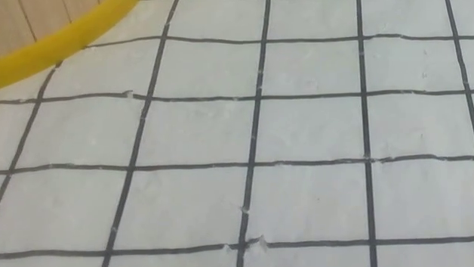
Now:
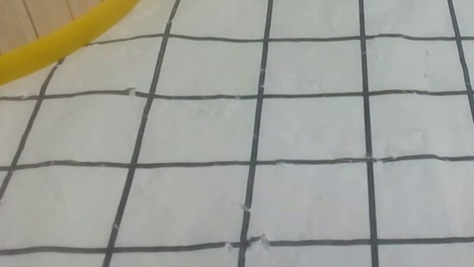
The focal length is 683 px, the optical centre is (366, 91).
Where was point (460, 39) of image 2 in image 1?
[458, 39]
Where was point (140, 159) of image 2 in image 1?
[138, 161]
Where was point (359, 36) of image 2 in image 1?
[357, 37]
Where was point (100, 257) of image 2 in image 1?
[98, 260]
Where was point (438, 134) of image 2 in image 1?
[436, 134]
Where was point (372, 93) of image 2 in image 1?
[370, 93]
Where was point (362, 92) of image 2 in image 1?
[360, 93]
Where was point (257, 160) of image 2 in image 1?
[255, 162]
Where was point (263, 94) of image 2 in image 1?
[260, 95]
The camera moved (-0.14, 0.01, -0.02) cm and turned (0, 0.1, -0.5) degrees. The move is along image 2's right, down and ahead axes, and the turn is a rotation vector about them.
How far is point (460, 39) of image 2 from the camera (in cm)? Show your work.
In image 1: (458, 39)
Lens distortion: small
Corrected for the turn = (458, 39) rotated by (0, -0.1, 0.5) degrees = (457, 40)
Shift in x = 457 − 460 = -3 px, too small to triangulate
Depth by eye ≈ 33.1 cm
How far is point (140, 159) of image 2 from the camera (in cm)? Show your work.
In image 1: (138, 161)
Lens distortion: small
Corrected for the turn = (138, 161) rotated by (0, -0.1, 0.5) degrees = (136, 159)
Shift in x = 136 − 140 = -4 px, too small to triangulate
Depth by eye ≈ 27.8 cm
